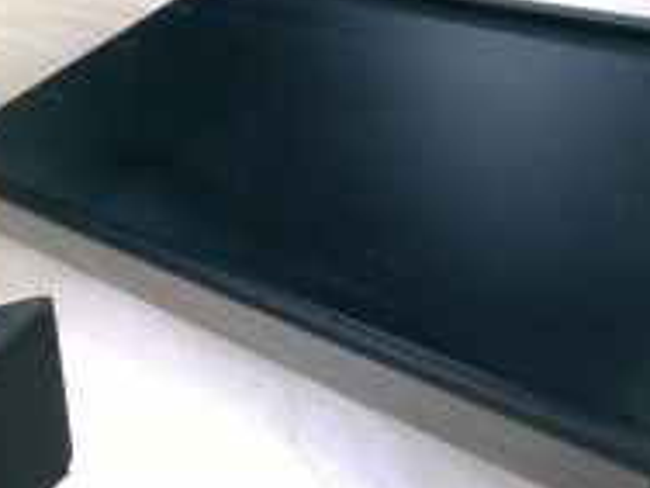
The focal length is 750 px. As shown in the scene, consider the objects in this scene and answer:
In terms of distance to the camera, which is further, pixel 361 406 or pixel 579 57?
pixel 579 57

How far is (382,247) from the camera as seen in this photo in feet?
0.67

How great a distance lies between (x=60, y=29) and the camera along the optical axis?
37.3 centimetres

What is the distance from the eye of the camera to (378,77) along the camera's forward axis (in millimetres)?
279

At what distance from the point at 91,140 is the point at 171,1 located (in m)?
0.12

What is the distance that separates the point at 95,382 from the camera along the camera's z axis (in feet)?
0.66

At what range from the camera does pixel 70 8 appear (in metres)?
0.39

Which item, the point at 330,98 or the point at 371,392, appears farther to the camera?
the point at 330,98

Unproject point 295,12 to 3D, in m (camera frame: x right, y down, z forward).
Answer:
(-0.012, -0.100, 0.330)

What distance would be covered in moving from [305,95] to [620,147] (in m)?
0.11

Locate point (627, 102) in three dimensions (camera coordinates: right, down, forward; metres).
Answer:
(0.100, -0.047, 0.247)

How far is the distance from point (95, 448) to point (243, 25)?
20.0 cm

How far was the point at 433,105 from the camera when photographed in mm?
259

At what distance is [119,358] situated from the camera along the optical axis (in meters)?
0.21

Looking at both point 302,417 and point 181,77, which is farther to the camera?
point 181,77

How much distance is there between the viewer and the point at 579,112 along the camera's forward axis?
0.24 metres

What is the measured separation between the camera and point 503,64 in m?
0.28

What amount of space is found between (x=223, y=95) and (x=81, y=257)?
8.1 cm

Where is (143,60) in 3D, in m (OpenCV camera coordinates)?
(-0.072, -0.073, 0.306)

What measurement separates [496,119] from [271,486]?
5.57 inches

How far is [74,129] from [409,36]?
13.2cm
